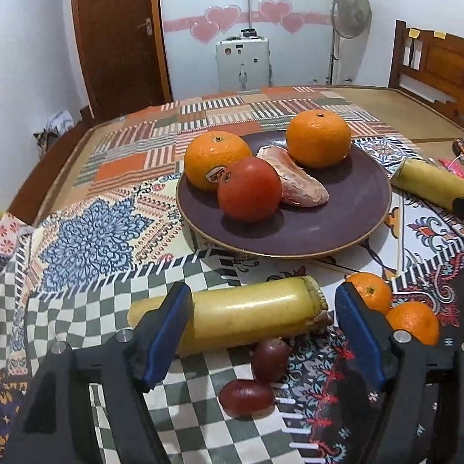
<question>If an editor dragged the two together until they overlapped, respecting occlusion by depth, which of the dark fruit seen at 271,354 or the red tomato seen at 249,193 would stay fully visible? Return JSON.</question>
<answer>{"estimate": "the dark fruit"}</answer>
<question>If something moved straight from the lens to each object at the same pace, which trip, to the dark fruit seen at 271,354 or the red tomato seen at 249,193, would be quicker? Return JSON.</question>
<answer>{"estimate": "the dark fruit"}</answer>
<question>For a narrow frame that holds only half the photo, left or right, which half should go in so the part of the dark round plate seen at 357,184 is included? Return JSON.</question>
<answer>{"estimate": "right"}</answer>
